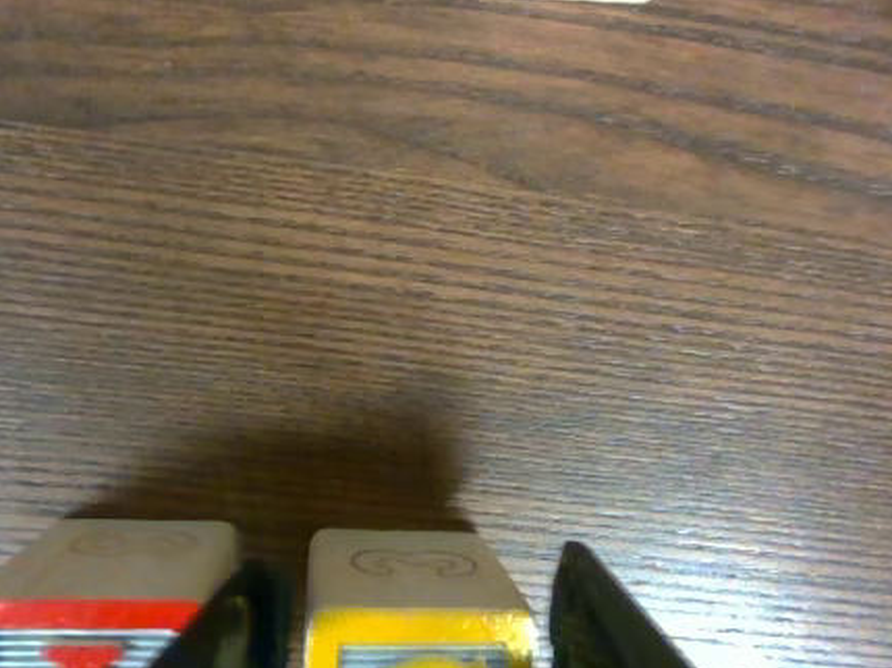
the cube at x=422, y=625 L-R distance from jaws: Right 0.4 centimeters.
